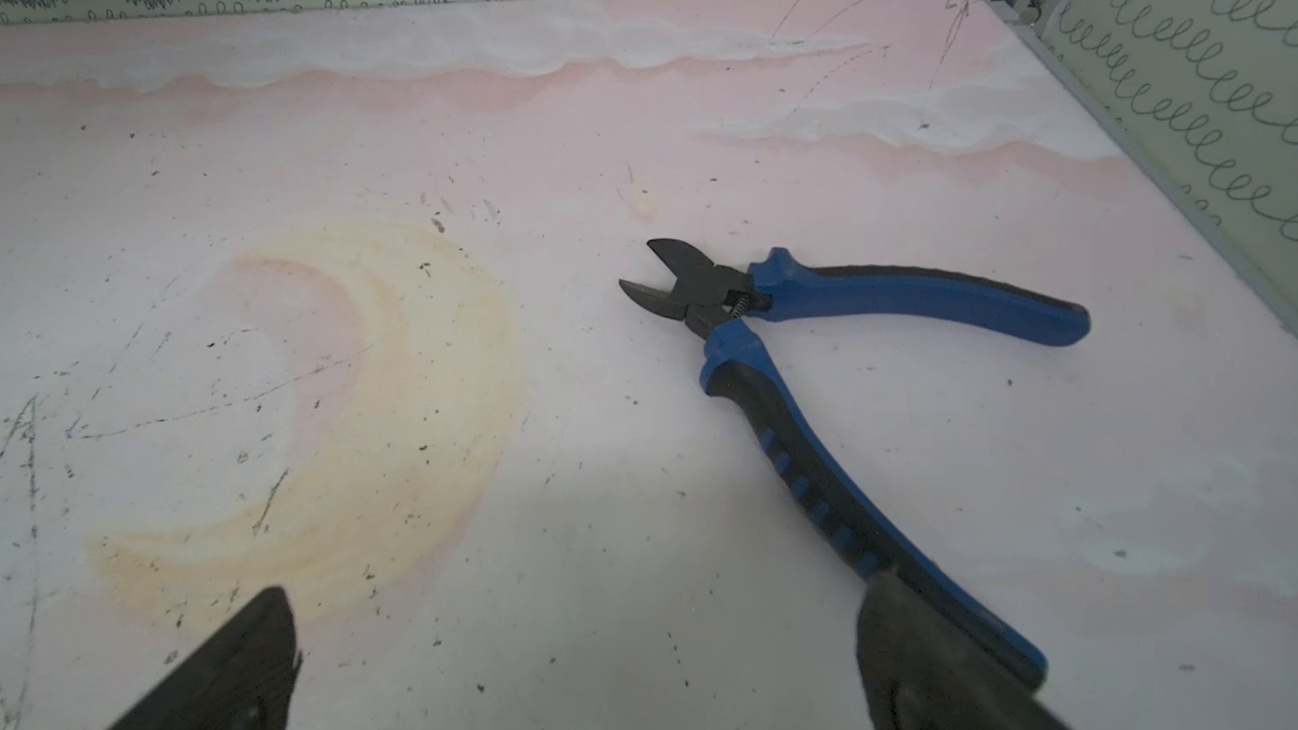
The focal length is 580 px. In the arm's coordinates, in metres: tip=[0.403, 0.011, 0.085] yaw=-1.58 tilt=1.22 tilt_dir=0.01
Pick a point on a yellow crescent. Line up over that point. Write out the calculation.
Yellow crescent: at (421, 408)
Where the gripper would land: (576, 703)
Error right in the image ≈ -0.054 m
Error up in the image ≈ 0.078 m
Image right, in the arm's axes = (cos(yaw), sin(yaw)) = (cos(-1.58), sin(-1.58)) = (-0.009, -1.000)
Image up, in the arm's axes = (-sin(yaw), cos(yaw)) = (1.000, -0.009)
Move = error right × image right + error up × image up = -0.054 × (-0.009, -1.000) + 0.078 × (1.000, -0.009) = (0.078, 0.053) m
Target = tip + move = (0.403, 0.011) + (0.078, 0.053) = (0.481, 0.064) m
Length of the move = √(0.078² + 0.053²) = 0.094 m
Already lined up (within 0.02 m)? 0.094 ≥ 0.02, so no
